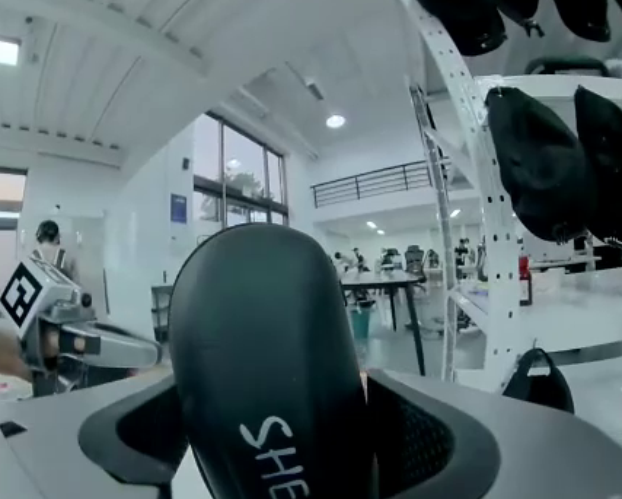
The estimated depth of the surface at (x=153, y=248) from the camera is 2.44 metres.
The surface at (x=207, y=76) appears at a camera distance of 1.39 metres.
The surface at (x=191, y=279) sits 0.08 metres from the camera.
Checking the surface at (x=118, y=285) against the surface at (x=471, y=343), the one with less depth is the surface at (x=118, y=285).
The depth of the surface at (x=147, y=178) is 2.46 metres.
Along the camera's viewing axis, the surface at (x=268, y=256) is 0.09 metres out.
